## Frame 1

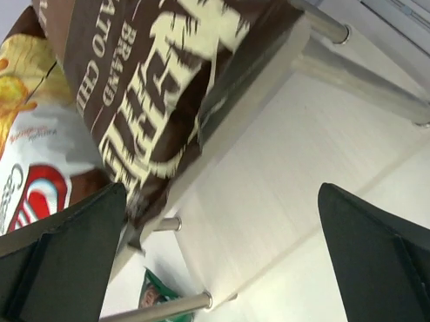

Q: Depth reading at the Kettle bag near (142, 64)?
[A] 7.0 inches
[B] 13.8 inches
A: [A]
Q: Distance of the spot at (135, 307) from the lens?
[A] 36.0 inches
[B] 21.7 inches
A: [A]
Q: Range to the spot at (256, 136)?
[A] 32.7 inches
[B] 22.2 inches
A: [B]
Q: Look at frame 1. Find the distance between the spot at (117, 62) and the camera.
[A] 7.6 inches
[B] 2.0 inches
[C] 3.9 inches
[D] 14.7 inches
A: [A]
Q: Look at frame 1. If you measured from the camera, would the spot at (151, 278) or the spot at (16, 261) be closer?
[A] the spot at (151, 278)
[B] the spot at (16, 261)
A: [B]
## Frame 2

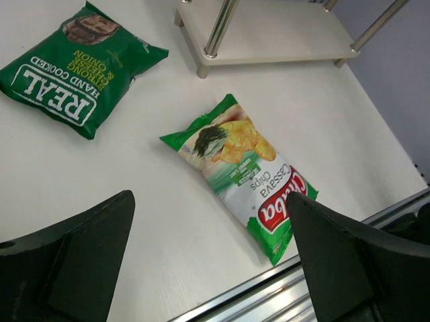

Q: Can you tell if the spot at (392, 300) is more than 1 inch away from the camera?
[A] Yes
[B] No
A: [A]
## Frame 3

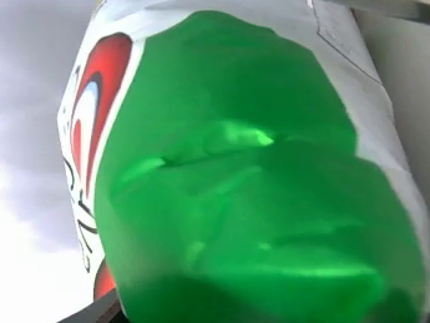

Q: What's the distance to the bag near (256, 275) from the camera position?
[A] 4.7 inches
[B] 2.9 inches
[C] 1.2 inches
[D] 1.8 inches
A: [B]
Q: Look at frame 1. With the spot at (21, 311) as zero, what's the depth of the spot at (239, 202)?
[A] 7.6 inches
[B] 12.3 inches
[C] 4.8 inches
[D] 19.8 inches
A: [D]
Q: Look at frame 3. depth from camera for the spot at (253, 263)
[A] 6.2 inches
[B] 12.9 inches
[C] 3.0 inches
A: [C]
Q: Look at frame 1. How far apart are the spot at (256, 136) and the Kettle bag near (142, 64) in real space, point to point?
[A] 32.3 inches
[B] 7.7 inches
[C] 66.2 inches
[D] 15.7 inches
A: [D]
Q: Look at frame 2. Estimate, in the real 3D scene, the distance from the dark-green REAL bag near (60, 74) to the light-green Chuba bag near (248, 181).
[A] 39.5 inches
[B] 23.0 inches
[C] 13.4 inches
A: [C]
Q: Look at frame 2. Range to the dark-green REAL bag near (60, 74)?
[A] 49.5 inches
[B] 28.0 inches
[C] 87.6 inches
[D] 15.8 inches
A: [D]
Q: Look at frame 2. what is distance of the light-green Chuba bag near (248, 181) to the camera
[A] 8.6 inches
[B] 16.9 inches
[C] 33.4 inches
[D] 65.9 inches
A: [B]
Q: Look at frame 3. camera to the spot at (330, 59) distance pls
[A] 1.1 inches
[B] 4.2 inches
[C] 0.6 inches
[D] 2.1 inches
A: [B]
